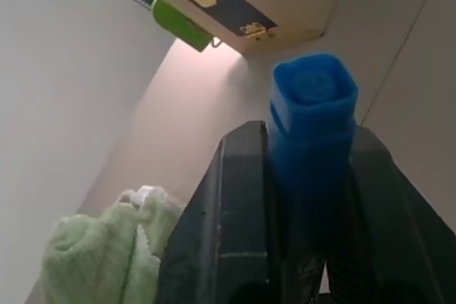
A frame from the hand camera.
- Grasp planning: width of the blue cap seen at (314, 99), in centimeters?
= 1.2
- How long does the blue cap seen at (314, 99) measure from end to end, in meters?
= 0.020
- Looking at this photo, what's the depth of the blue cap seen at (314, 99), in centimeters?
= 6.5
